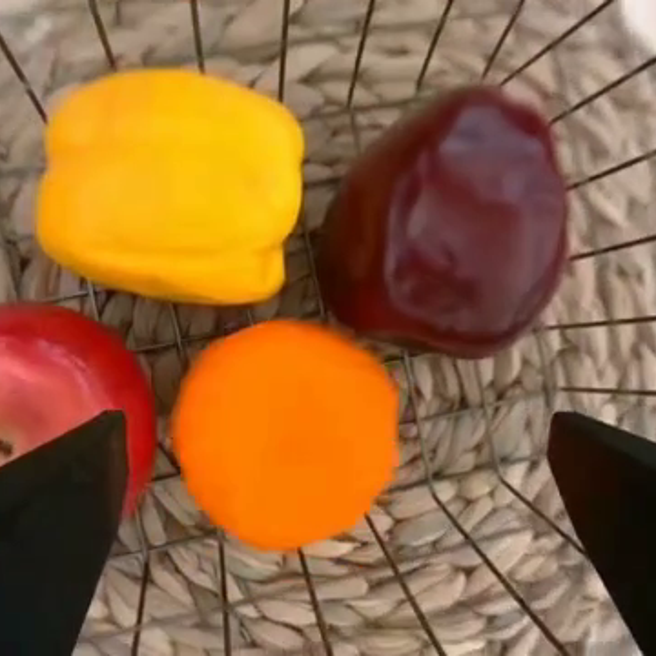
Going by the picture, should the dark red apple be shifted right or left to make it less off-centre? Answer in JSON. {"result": "left"}
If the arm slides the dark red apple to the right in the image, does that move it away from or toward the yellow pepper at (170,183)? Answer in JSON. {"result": "away from"}
